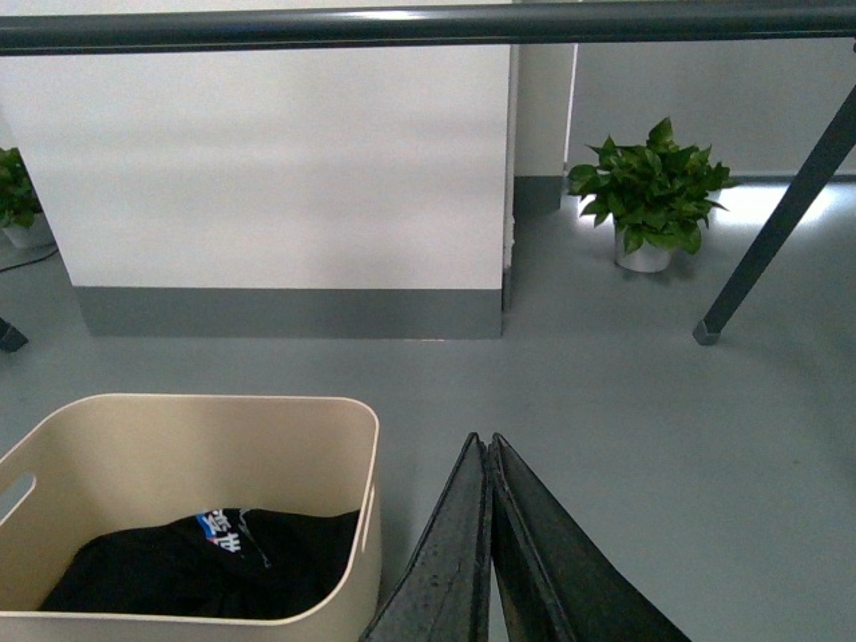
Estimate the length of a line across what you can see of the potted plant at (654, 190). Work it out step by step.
Real size ≈ 33.1 cm
Endpoints: (623, 145), (697, 250)
Size in the image = sqrt((697 - 623)^2 + (250 - 145)^2) = 128 px
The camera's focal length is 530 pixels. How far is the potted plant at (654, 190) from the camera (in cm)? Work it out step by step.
Distance = focal length * real size / size in the image = 530 * 33.1 / 128 = 137.1 cm
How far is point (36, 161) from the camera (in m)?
0.960
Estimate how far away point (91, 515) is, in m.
0.619
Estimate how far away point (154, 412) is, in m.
0.601
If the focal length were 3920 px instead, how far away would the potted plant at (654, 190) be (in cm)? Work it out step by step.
Distance = focal length * real size / size in the image = 3920 * 33.1 / 128 = 1013.7 cm
